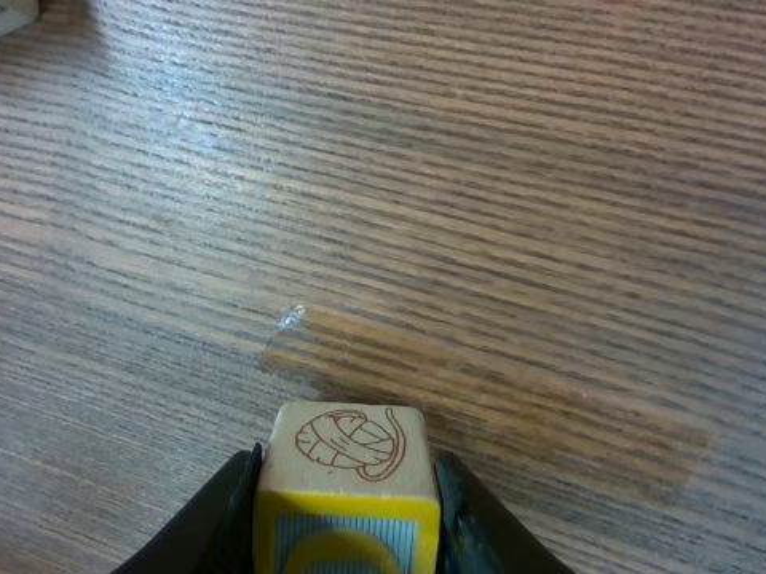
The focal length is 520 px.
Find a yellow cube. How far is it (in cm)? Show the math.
Pixel: (345, 495)
Endpoints: (257, 487), (436, 487)
Span in pixels = 436 - 257 = 179 px
Real span ~ 2.8 cm
Depth = focal length * real span / span in pixels = 520 * 2.8 / 179 = 8.1 cm
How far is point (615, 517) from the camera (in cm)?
10.5
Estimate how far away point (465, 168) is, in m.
0.11
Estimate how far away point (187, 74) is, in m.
0.12
